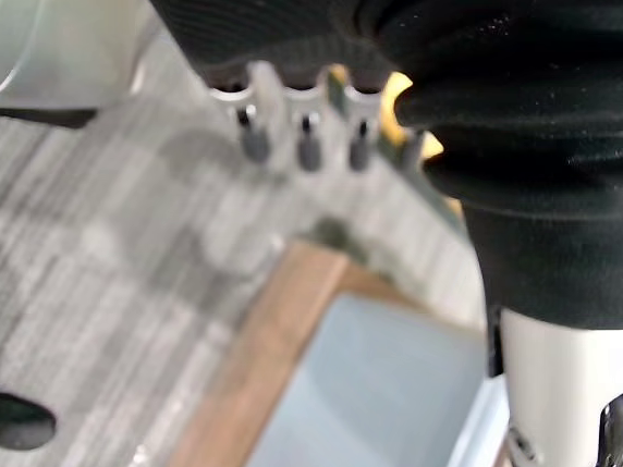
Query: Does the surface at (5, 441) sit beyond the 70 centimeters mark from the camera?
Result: no
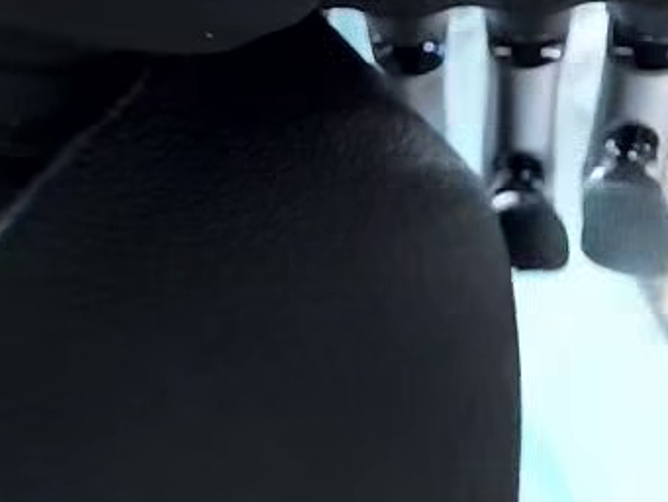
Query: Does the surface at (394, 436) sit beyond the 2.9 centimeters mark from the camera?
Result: yes
